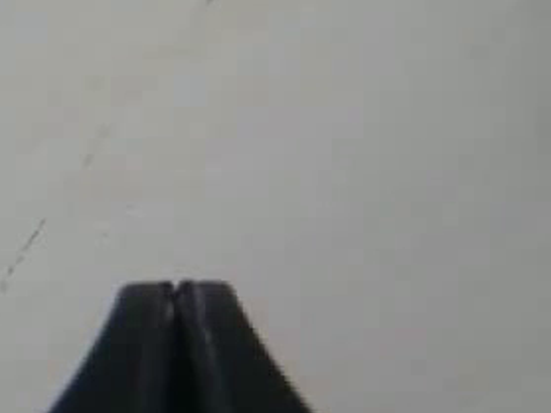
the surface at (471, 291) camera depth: 10.2 in
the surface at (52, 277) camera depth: 12.6 in
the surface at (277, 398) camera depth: 3.6 in
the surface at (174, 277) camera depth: 11.8 in
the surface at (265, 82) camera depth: 12.8 in
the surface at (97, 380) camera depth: 3.6 in
